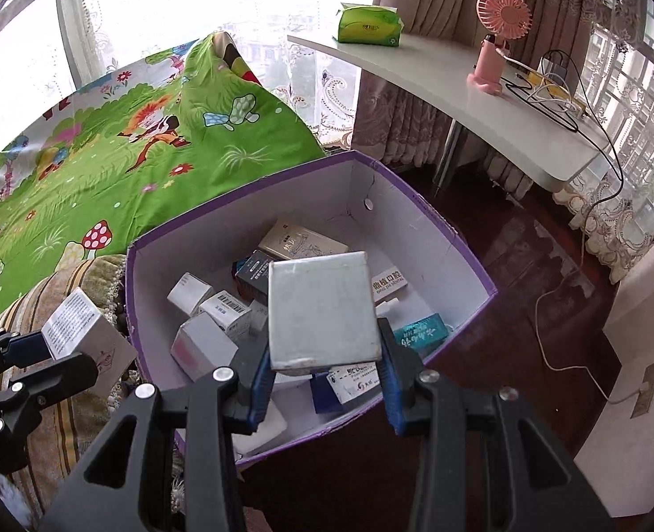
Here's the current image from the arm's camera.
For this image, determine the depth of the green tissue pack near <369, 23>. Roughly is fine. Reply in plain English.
Estimated at 0.37 m.

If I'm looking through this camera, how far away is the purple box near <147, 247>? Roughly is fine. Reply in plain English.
Roughly 0.25 m.

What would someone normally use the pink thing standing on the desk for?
Blowing air to cool down

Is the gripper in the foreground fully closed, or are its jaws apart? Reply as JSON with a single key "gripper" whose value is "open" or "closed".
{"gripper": "open"}

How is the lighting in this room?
Bright daylight comes in through the curtained windows, washing out the areas near the glass.

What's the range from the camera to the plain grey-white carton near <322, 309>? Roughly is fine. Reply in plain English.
0.10 m or so.

